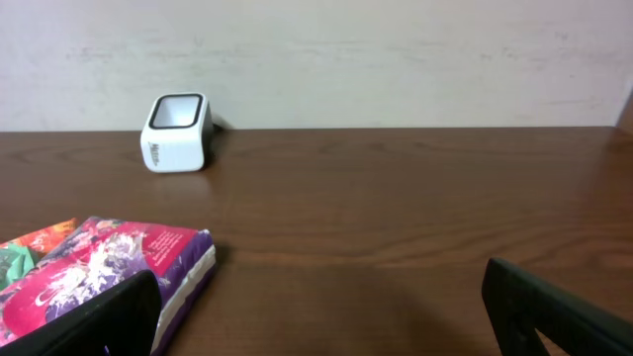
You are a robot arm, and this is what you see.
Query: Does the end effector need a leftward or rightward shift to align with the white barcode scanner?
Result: Left.
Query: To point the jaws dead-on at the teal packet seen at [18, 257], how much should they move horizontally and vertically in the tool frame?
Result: Left 0.244 m, down 0.098 m.
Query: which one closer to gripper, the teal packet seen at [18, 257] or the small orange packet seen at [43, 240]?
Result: The teal packet.
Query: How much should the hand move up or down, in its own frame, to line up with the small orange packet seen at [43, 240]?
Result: Down 0.115 m.
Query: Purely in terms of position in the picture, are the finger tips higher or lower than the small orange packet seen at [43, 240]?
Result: Lower.
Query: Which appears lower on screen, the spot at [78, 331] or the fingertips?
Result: The spot at [78, 331].
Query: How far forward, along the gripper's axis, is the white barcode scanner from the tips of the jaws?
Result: 0.367 m.
